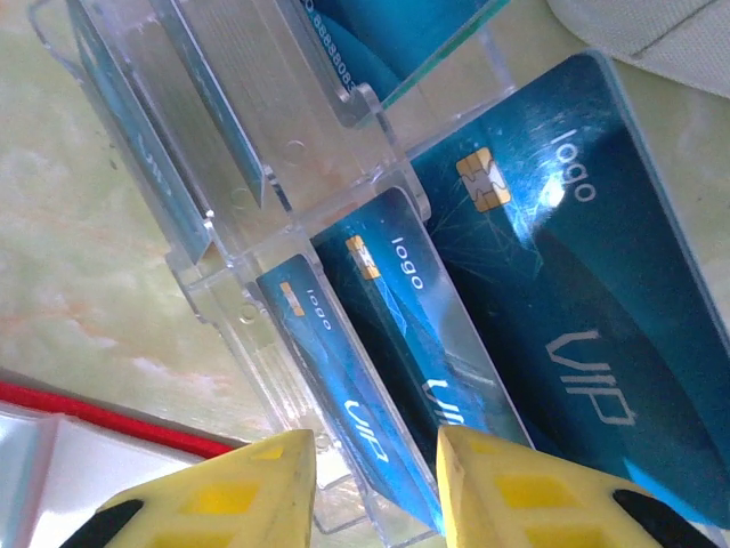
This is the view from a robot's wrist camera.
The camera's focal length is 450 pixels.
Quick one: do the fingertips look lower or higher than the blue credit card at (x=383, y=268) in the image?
Lower.

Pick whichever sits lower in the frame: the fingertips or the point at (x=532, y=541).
The point at (x=532, y=541).

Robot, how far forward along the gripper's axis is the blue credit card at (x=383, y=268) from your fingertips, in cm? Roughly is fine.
Approx. 2cm.

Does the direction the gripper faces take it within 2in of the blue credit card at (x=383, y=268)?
yep

